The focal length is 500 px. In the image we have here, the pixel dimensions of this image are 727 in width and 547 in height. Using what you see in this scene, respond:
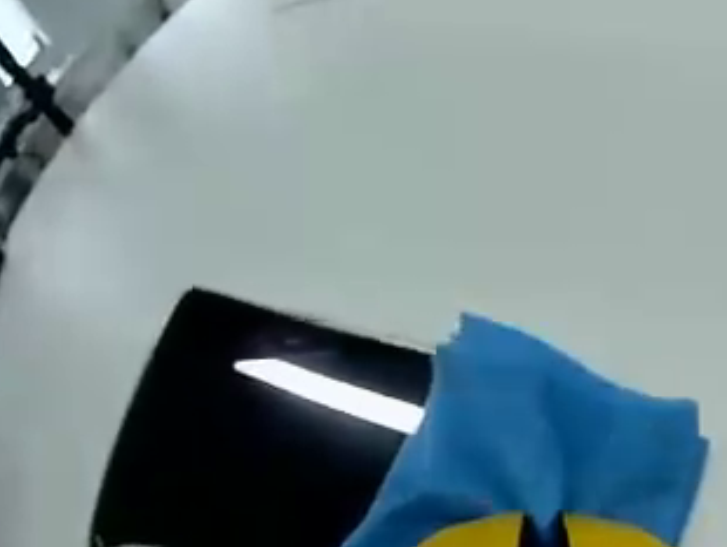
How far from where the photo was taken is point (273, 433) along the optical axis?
0.590 ft

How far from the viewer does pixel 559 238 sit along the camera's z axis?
0.167 m

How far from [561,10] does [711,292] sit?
203mm

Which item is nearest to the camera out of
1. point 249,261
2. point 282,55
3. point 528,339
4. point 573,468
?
point 573,468

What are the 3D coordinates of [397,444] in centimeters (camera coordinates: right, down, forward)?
(0.9, 5.4, 15.2)

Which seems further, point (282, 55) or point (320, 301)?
point (282, 55)

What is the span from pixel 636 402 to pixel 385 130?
0.191 metres

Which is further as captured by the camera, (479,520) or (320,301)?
(320,301)

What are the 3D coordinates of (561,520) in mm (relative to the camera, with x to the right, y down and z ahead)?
(41, 56, 94)

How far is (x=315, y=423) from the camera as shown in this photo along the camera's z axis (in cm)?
17.2

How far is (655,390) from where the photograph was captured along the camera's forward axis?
4.85 inches

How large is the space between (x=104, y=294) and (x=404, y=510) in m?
0.290

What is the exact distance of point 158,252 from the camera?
0.307 metres

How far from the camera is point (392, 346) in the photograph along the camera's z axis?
0.564 ft

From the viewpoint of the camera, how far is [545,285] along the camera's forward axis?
160 millimetres

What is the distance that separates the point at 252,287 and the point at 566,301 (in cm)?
14.7

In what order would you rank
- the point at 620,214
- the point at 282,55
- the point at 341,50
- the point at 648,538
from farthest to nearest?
the point at 282,55 → the point at 341,50 → the point at 620,214 → the point at 648,538

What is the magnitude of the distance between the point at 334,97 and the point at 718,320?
0.251 metres

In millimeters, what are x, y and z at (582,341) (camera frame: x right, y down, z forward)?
(68, 22, 143)

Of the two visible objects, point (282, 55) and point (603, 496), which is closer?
point (603, 496)

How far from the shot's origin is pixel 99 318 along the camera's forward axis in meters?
0.312

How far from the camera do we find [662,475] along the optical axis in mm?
92

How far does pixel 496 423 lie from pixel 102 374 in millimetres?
260
